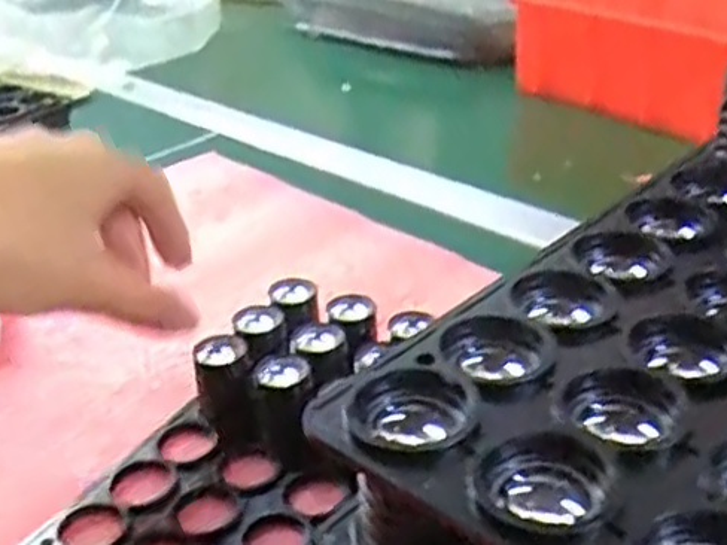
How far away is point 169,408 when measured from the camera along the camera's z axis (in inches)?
15.83

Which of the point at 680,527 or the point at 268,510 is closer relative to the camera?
the point at 680,527

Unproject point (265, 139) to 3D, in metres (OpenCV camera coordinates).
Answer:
(-0.084, -0.116, 0.797)

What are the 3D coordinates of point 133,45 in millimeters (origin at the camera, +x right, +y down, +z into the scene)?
(-216, -214, 871)

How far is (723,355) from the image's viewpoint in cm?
19.6

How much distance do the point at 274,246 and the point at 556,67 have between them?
1.090 feet

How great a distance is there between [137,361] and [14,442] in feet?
0.225

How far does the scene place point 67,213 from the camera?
0.305 meters

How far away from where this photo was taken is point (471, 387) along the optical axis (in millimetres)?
189

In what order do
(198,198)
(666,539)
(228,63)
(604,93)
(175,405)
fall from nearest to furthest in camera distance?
1. (666,539)
2. (175,405)
3. (198,198)
4. (604,93)
5. (228,63)

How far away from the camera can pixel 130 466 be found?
37.3 cm

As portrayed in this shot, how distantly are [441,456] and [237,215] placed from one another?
422 millimetres

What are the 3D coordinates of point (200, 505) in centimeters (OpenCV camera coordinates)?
(-6.2, 8.9, 35.4)

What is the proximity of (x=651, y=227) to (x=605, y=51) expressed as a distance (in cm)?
50.4

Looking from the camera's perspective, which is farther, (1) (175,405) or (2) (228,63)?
(2) (228,63)

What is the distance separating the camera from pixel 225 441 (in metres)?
0.385

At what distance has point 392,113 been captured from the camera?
1.139 meters

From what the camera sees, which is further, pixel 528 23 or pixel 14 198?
pixel 528 23

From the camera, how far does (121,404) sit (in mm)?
410

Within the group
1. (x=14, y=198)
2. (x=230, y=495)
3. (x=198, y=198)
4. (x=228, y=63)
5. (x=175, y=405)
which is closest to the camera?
(x=14, y=198)

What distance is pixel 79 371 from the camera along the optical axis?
42.7 cm

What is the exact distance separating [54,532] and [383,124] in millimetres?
873
